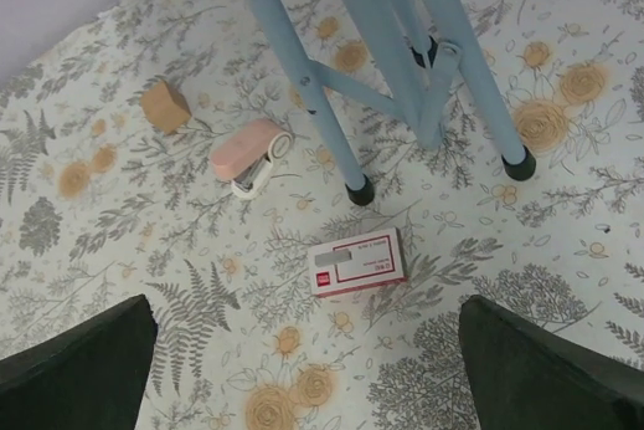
Operator: Wider than 6 cm? I mean the staple box. Return a boolean.
Robot: False
Operator: What's the span of the staple box along its longest direction? Tell me briefly.
Robot: At its longest, the staple box measures roughly 6.7 cm.
Operator: Give an estimate of the distance between the staple box near x=356, y=262 and the tripod near x=334, y=143. Use a full sentence.
Robot: The direct distance between the staple box and the tripod works out to 9.6 cm.
Operator: Range to the pink stapler? Tell me briefly.
Robot: The pink stapler sits 41.0 cm from the camera.
